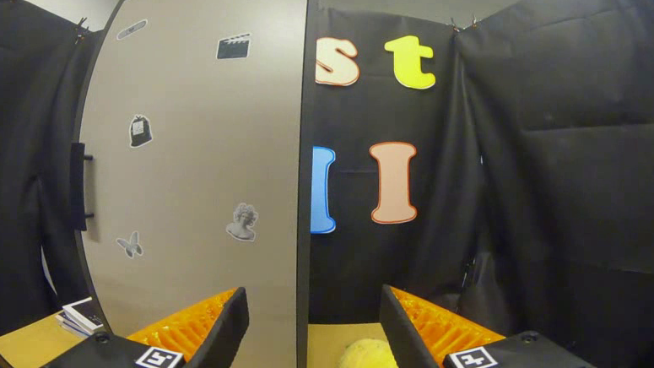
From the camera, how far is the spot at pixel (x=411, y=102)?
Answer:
91.1 centimetres
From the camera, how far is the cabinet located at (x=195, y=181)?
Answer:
31.4 centimetres
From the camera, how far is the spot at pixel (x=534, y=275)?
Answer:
45.8 centimetres
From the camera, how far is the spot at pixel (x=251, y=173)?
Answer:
31.6 centimetres
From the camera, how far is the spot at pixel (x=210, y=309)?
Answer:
11.2 centimetres
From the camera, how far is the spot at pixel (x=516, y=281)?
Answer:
50.7 centimetres
